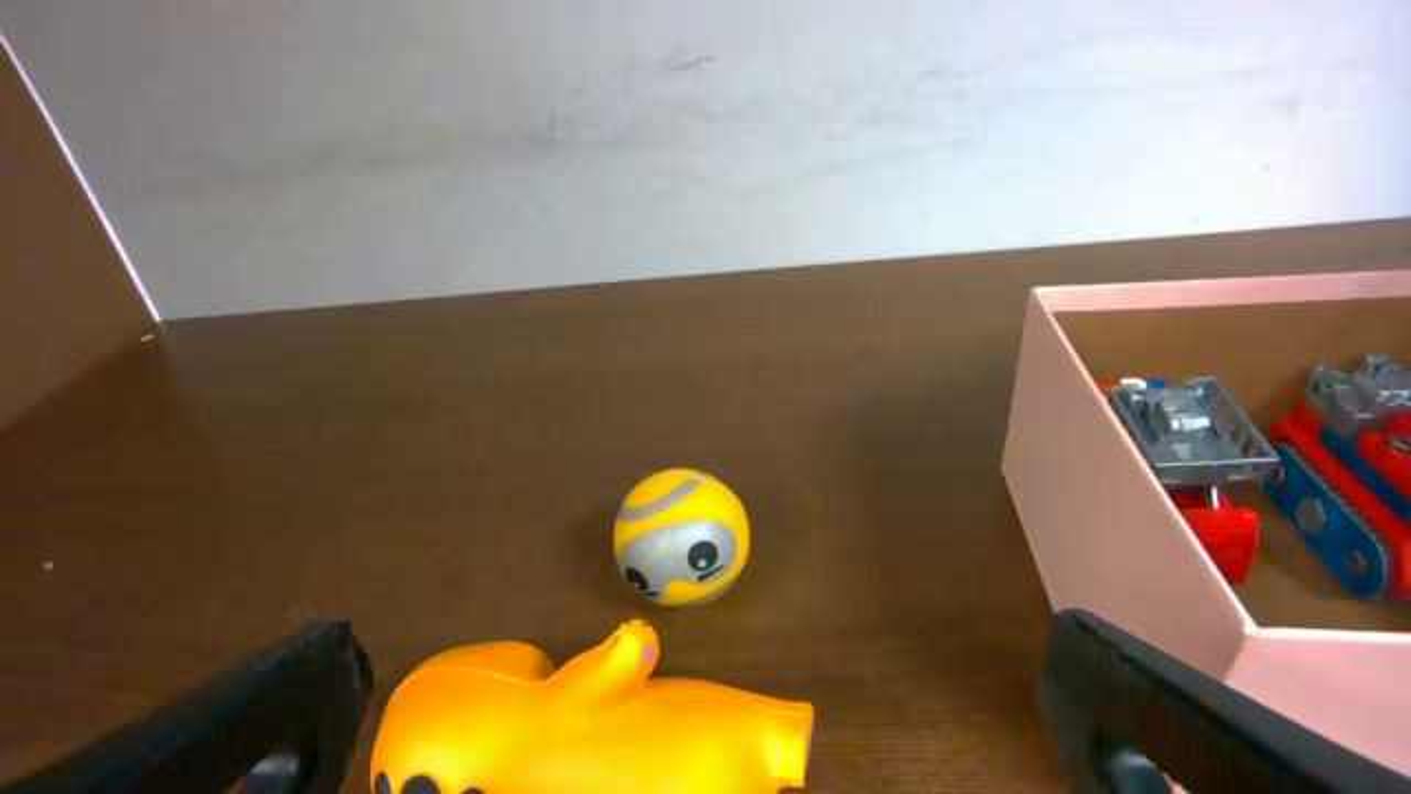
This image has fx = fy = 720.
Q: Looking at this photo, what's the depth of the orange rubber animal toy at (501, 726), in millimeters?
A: 207 mm
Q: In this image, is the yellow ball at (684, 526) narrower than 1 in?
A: nope
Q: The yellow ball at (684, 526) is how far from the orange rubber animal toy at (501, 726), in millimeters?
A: 110 mm
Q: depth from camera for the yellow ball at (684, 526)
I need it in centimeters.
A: 29.4 cm
